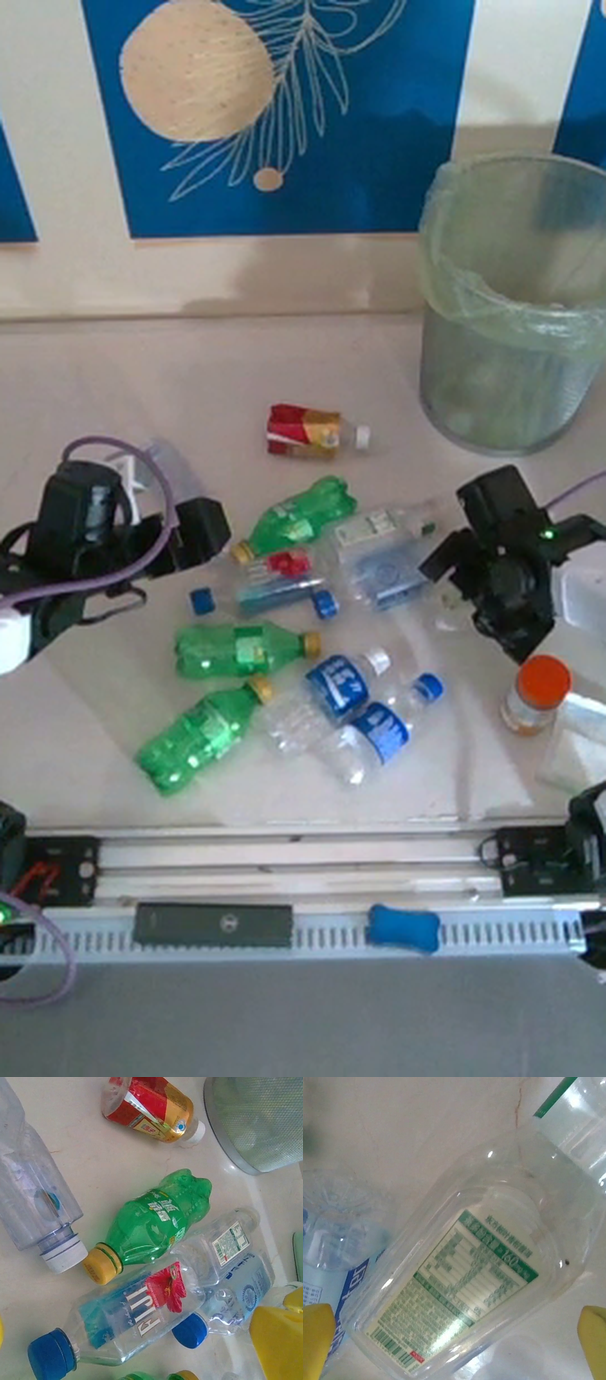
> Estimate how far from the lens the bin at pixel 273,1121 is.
350 mm
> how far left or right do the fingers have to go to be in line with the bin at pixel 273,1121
right by 212 mm
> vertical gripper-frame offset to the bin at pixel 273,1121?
up by 57 mm
